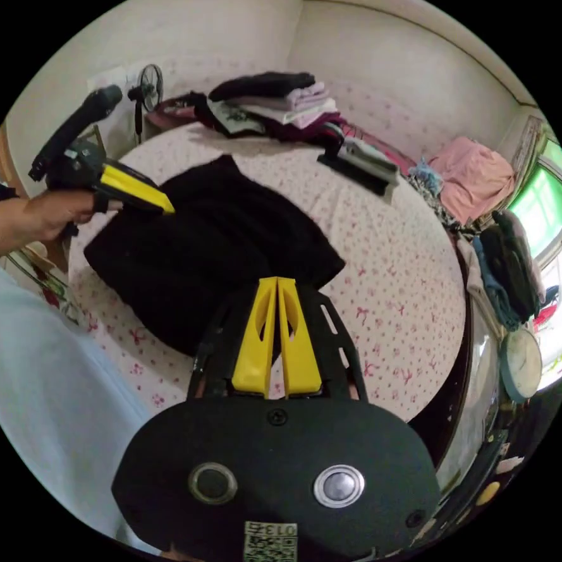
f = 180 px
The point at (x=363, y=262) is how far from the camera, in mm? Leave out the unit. 362
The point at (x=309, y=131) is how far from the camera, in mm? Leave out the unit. 561
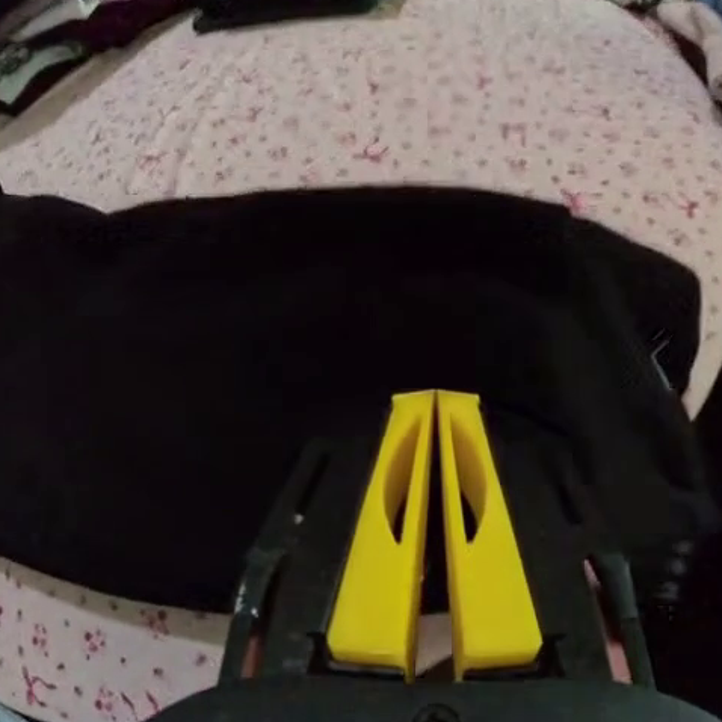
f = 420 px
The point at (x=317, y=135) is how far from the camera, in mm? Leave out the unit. 350
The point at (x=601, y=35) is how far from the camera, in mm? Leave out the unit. 427
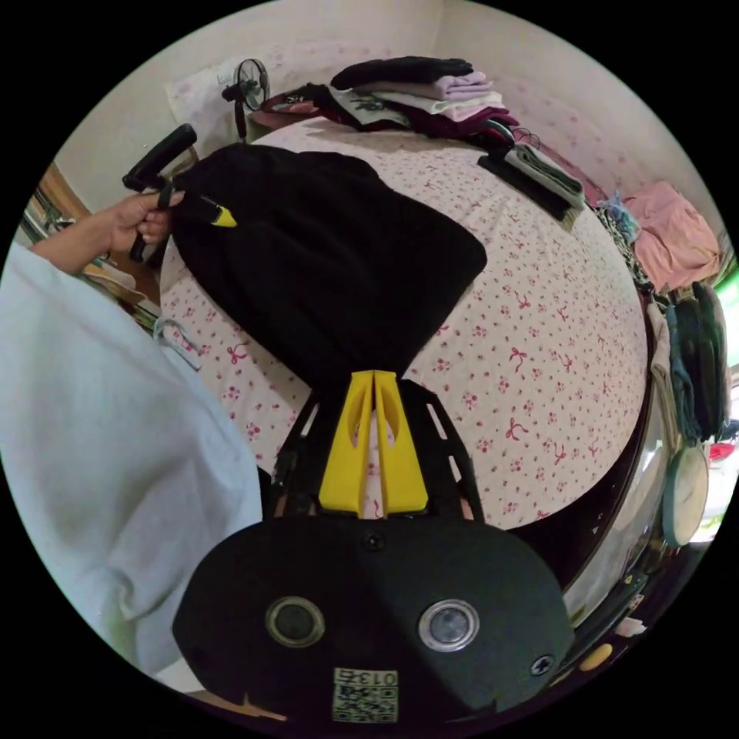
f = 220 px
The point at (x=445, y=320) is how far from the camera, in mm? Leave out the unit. 249
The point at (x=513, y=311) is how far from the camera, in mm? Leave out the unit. 270
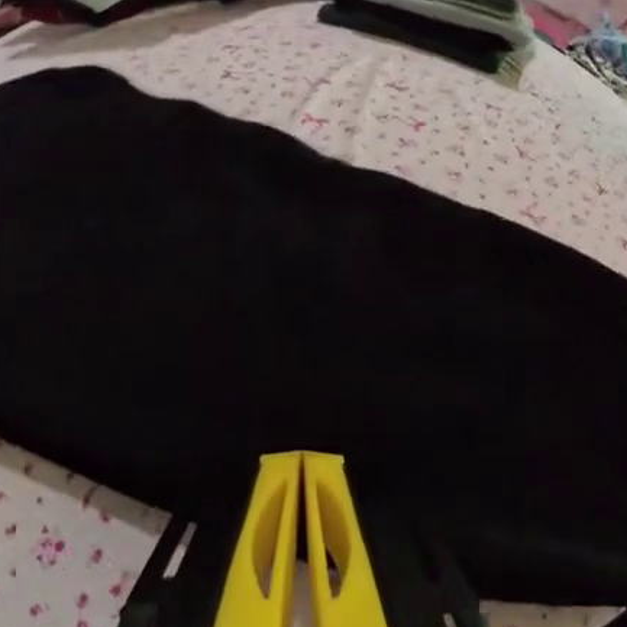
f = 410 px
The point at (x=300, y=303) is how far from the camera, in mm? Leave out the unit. 231
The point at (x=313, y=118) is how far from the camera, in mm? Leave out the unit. 398
